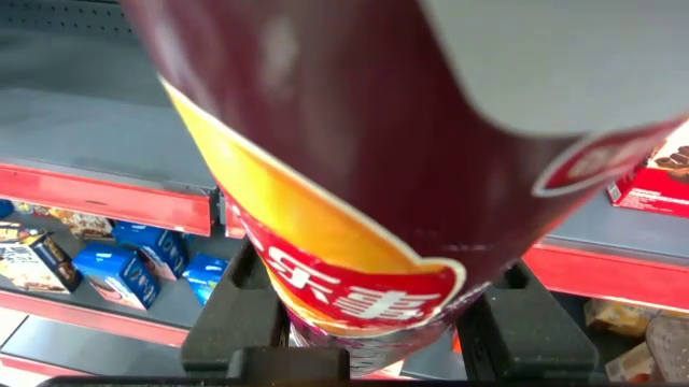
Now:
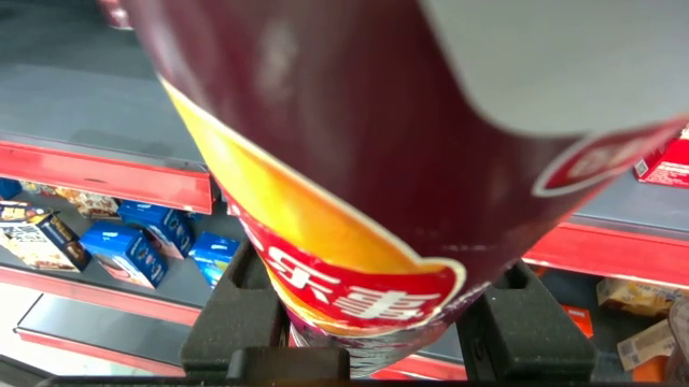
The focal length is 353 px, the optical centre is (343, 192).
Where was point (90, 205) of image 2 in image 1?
[84, 226]
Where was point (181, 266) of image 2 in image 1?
[174, 287]
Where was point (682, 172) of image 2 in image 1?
[651, 198]
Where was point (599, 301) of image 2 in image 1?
[586, 321]
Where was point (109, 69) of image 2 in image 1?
[111, 95]
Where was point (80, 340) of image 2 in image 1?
[64, 365]
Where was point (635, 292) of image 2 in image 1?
[621, 313]
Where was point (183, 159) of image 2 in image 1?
[183, 183]
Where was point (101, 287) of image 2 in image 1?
[91, 309]
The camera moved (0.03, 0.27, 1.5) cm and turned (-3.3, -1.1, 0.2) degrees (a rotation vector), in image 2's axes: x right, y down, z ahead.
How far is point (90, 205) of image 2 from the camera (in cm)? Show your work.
Same point in image 1: (84, 226)
Lens distortion: small
With the camera's turn undone = (84, 226) rotated by (3.3, 1.1, -0.2) degrees = (95, 206)
Shift in x = 95 − 90 = 5 px, too small to triangulate
Estimated depth ≈ 70.4 cm
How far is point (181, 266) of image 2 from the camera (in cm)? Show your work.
Same point in image 1: (174, 287)
Lens distortion: small
With the camera's turn undone = (174, 287) rotated by (3.3, 1.1, -0.2) degrees = (185, 265)
Shift in x = 185 − 181 = 4 px, too small to triangulate
Estimated depth ≈ 71.0 cm
